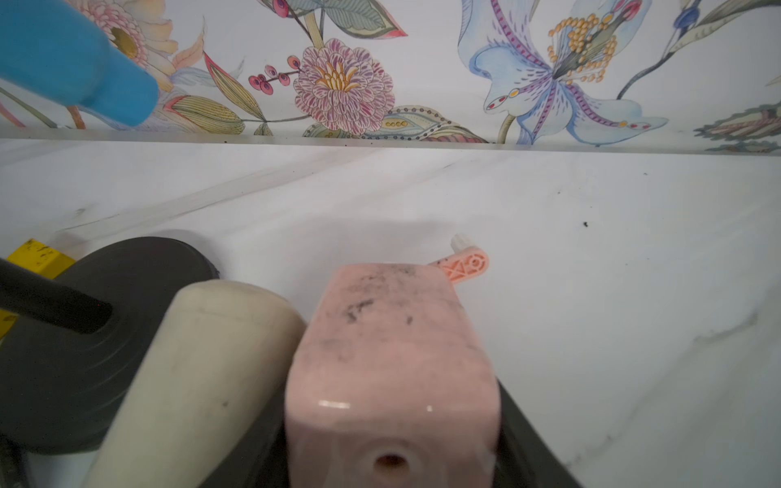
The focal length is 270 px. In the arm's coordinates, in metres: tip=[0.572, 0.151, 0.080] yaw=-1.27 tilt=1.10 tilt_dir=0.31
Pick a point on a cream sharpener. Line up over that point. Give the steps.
Cream sharpener: pixel (212, 358)
Spot straight below the gripper: (383, 389)
Gap right in the image ~ -0.048 m
Gap up in the image ~ 0.003 m
Image right, in the arm's axes = (cos(yaw), sin(yaw)) = (cos(-1.27), sin(-1.27)) = (0.296, -0.955)
Image up, in the arm's axes = (-sin(yaw), cos(yaw)) = (0.955, 0.296)
Move = gap right * image right + gap up * image up = -0.048 * (0.296, -0.955) + 0.003 * (0.955, 0.296) = (-0.011, 0.047) m
New position = tip + move = (0.572, 0.151) + (-0.011, 0.047) = (0.561, 0.198) m
Length of the move = sqrt((-0.011)**2 + 0.047**2) = 0.048 m
Lined up before the move (within 0.02 m)? 0.048 >= 0.02, so no
